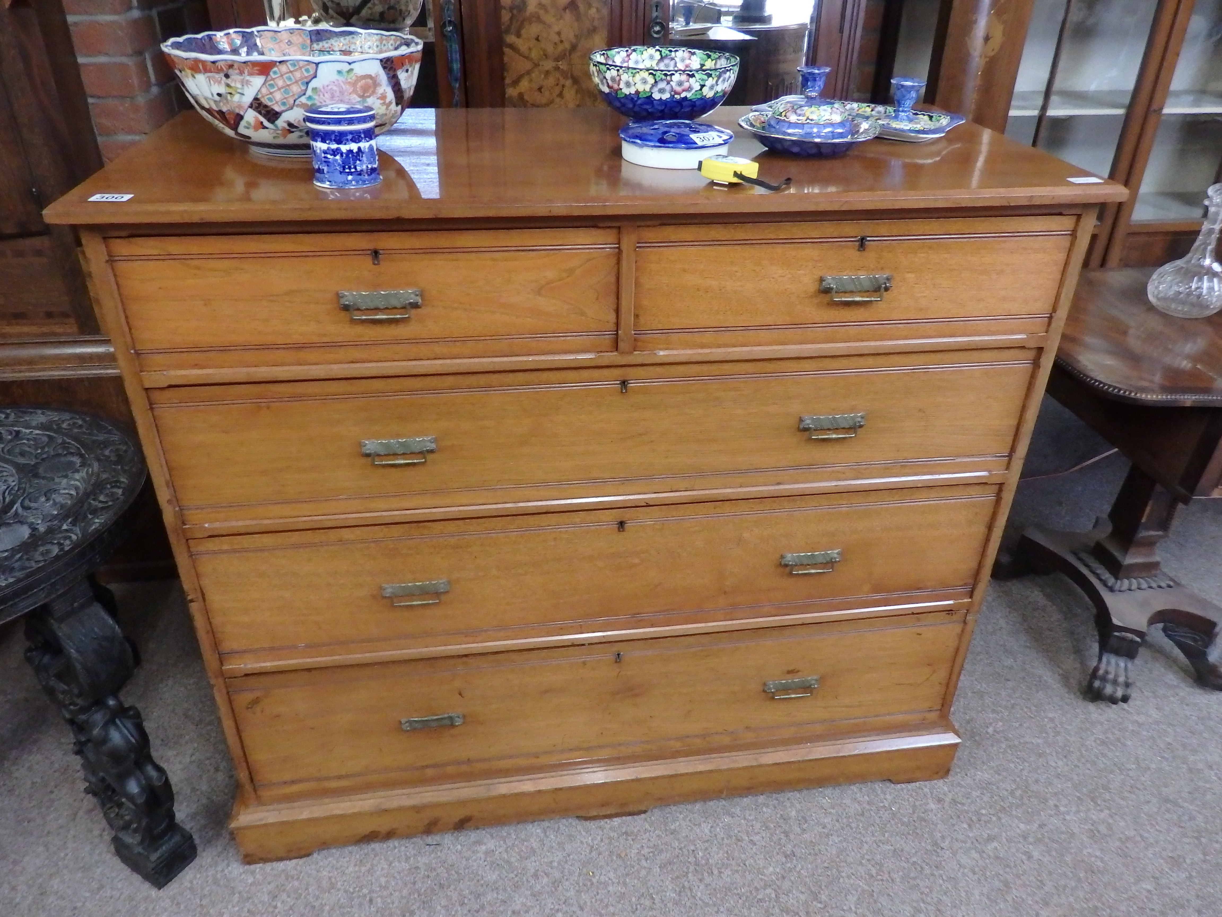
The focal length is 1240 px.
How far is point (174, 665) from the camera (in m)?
1.99
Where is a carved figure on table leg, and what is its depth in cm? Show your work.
Position in the image: (109, 730)
Opposite edges: (55, 598), (167, 882)
Size in pixels = sqrt((167 - 55)^2 + (882 - 598)^2) = 305 px
Physical size: about 37.8 cm
Depth = focal length * physical size / size in pixels = 1240 * 37.8 / 305 = 153.7 cm
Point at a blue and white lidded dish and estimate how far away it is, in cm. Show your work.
Position in the image: (672, 143)
Opposite edges: (620, 143), (733, 138)
Size in pixels = sqrt((733 - 620)^2 + (143 - 138)^2) = 113 px
Physical size: about 13.0 cm
Depth = focal length * physical size / size in pixels = 1240 * 13.0 / 113 = 142.7 cm
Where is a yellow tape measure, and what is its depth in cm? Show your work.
Position in the image: (737, 173)
Opposite edges: (700, 164), (791, 184)
Size in pixels = sqrt((791 - 700)^2 + (184 - 164)^2) = 93 px
Physical size: about 10.2 cm
Depth = focal length * physical size / size in pixels = 1240 * 10.2 / 93 = 136.0 cm
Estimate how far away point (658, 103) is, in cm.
146.7
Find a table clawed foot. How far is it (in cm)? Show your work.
Position in the image: (1113, 669)
Opposite edges: (1104, 700), (1126, 634)
Size in pixels = sqrt((1126 - 1104)^2 + (700 - 634)^2) = 70 px
Physical size: about 10.9 cm
Depth = focal length * physical size / size in pixels = 1240 * 10.9 / 70 = 193.1 cm
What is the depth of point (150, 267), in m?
1.28
